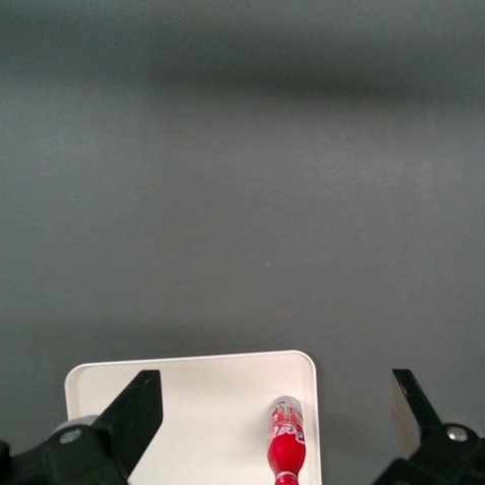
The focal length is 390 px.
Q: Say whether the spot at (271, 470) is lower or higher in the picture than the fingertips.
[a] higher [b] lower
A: b
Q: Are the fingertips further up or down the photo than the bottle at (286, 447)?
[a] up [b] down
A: a
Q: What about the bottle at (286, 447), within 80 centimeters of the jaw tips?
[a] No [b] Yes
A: b
